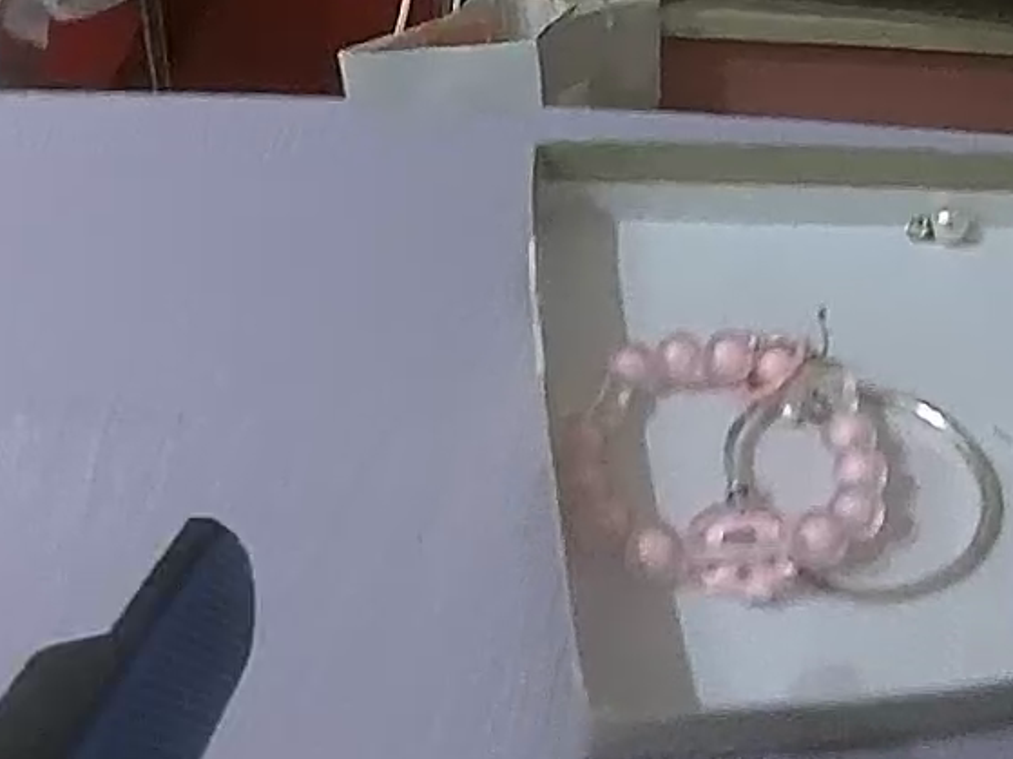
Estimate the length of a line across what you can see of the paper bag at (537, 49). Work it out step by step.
True span ≈ 19.4 cm
Edges: (347, 49), (660, 49)
Apparent span = 660 - 347 = 313 px
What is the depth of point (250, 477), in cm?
25.7
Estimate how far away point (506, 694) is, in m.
0.22
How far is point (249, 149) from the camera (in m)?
0.37
